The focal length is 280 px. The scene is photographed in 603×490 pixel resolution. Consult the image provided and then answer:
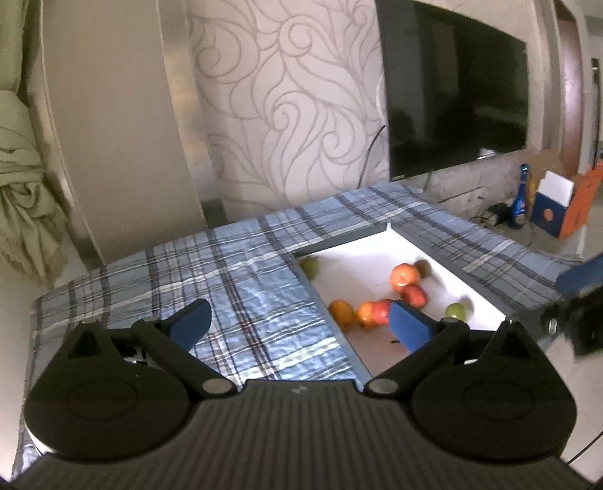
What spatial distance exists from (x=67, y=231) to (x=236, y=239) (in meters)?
0.420

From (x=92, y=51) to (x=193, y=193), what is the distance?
0.415 m

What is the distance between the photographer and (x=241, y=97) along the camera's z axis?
1.925ft

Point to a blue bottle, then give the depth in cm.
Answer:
(521, 196), 99.1 cm

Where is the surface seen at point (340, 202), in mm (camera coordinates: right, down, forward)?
(88, -77, 618)

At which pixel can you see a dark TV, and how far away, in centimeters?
(452, 90), 69.8 centimeters

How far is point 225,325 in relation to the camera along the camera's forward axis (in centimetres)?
35.1

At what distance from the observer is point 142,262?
0.466m

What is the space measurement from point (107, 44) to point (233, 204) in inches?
19.90

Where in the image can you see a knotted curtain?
[22,169]

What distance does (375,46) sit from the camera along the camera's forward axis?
64.0 cm

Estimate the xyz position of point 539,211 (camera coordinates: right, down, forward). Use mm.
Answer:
(1175, -126, 1010)

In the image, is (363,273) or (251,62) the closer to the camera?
(363,273)

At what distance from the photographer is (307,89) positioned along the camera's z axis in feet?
2.089

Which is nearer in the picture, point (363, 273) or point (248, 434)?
point (248, 434)

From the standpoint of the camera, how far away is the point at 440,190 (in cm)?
95.4

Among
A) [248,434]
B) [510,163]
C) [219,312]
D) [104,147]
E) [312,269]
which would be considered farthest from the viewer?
[510,163]

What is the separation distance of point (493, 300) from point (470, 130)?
0.783 metres

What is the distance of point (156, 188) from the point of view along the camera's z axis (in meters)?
0.554

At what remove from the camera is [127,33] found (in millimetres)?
380

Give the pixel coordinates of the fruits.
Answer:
[405,278]
